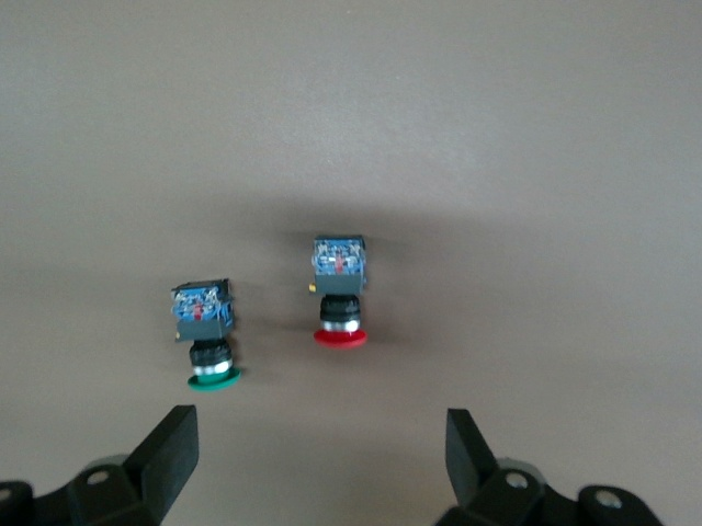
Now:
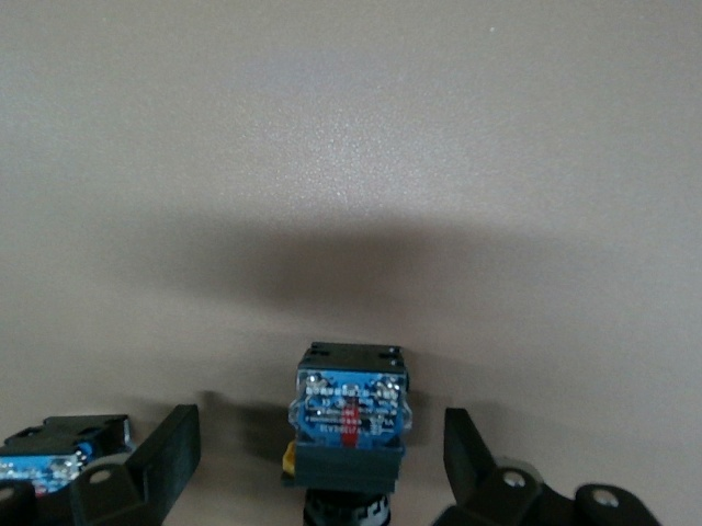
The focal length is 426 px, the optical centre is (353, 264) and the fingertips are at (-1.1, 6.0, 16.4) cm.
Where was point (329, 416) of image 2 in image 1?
[329, 260]
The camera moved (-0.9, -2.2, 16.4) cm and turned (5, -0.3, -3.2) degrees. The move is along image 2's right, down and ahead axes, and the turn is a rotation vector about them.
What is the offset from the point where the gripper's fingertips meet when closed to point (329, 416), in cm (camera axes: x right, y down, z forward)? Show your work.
Match in image 1: (329, 260)
Lens distortion: small
Without the rotation = (329, 260) rotated by (-5, 0.3, 3.2) degrees = (330, 296)
Disparity in y = 296 - 416 = -120 px
Pixels from centre = 296 - 264 = 32 px
Depth = (focal length · move down - pixels from centre · move ahead) / disparity = (426 · (-2.2) - 32 · 16.4) / (-120) = (-937.2 - 524.8) / (-120) = -1462 / (-120) = 12.2 cm
Right of the camera = (x - centre x) · depth / focal length = (329 - 353) · 12.2 / 426 = -0.7 cm
Down from the camera = (y - centre y) · depth / focal length = (416 - 264) · 12.2 / 426 = 4.4 cm
From the fingertips = (right, down, depth) - fingertips = (-0.7, 4.4, 12.2) - (-1.1, 6.0, 16.4) = (0.4, -1.6, -4.2) cm
Would closing now pinch that exact spot? no
